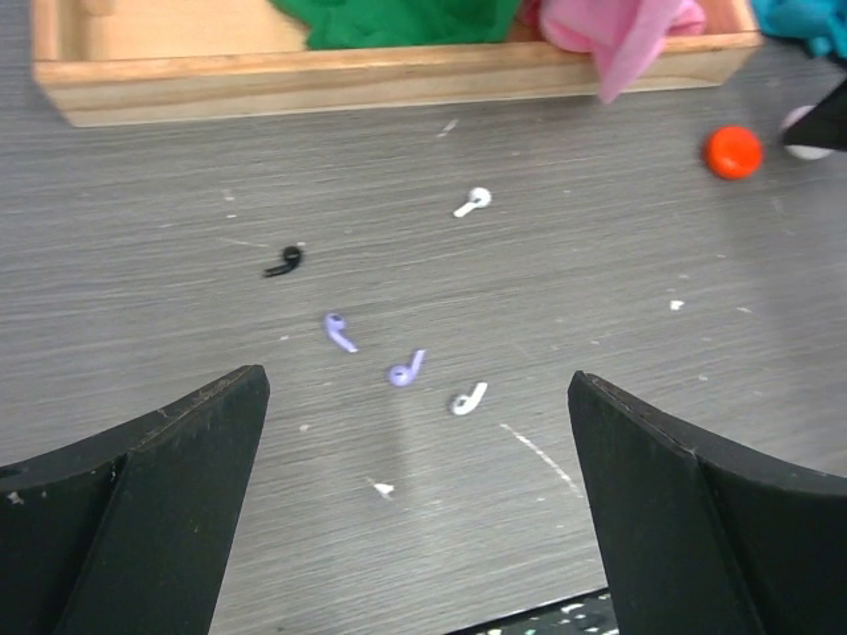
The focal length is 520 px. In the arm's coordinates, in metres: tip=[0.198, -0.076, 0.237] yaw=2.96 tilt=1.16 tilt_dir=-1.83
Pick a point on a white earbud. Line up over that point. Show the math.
White earbud: pixel (463, 404)
Where the gripper would land: (365, 429)
Offset right in the picture ≈ 0.070 m
Offset up in the picture ≈ 0.019 m
Picture right, in the arm's axes = (cos(yaw), sin(yaw)) = (cos(2.96), sin(2.96)) = (-0.984, 0.181)
Picture up, in the arm's axes = (-sin(yaw), cos(yaw)) = (-0.181, -0.984)
Move = offset right × picture right + offset up × picture up = 0.070 × (-0.984, 0.181) + 0.019 × (-0.181, -0.984) = (-0.072, -0.006) m
New position = tip + move = (0.198, -0.076) + (-0.072, -0.006) = (0.126, -0.082) m
Distance to move = √((-0.072)² + (-0.006)²) = 0.072 m
Lined up to begin with (within 0.02 m)? 0.072 ≥ 0.02, so no
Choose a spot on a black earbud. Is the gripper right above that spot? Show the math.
Black earbud: pixel (293, 254)
Where the gripper would land: (365, 429)
Offset right in the picture ≈ -0.058 m
Offset up in the picture ≈ 0.124 m
Picture right, in the arm's axes = (cos(yaw), sin(yaw)) = (cos(2.96), sin(2.96)) = (-0.984, 0.181)
Picture up, in the arm's axes = (-sin(yaw), cos(yaw)) = (-0.181, -0.984)
Move = offset right × picture right + offset up × picture up = -0.058 × (-0.984, 0.181) + 0.124 × (-0.181, -0.984) = (0.035, -0.133) m
New position = tip + move = (0.198, -0.076) + (0.035, -0.133) = (0.233, -0.209) m
Distance to move = √(0.035² + (-0.133)²) = 0.138 m
Lined up (within 0.02 m)? 0.138 ≥ 0.02, so no
